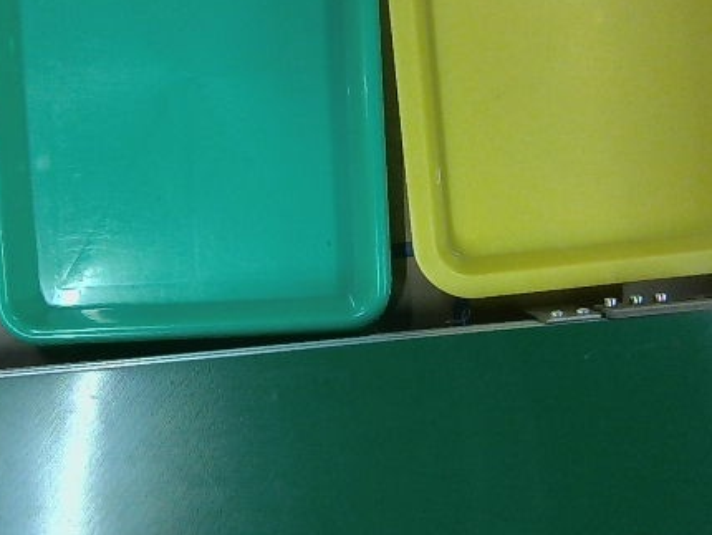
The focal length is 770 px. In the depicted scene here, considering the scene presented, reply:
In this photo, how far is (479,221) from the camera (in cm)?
50.3

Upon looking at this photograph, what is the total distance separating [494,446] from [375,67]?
0.238 m

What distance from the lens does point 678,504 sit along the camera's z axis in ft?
1.467

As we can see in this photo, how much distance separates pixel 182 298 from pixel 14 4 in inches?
8.50

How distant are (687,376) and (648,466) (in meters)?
0.056

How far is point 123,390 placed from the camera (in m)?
0.438

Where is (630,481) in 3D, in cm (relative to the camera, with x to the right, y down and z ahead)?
(15.7, 12.3, 44.6)

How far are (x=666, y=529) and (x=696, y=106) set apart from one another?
26.1cm

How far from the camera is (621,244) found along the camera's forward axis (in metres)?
0.502

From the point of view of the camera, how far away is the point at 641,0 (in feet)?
1.623

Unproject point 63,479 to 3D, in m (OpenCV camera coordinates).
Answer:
(-0.171, 0.124, 0.442)

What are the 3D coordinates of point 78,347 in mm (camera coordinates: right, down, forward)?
(-184, 53, 503)

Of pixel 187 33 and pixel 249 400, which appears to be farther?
pixel 187 33

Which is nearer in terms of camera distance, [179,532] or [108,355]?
[179,532]

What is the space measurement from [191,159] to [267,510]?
225mm

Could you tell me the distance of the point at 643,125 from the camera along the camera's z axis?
50.1 cm

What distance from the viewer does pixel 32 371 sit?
43.7 centimetres

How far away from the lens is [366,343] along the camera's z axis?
17.23 inches

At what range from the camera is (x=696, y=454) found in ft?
1.463

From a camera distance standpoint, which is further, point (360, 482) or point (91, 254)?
point (91, 254)

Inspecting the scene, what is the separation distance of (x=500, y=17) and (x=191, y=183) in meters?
0.223
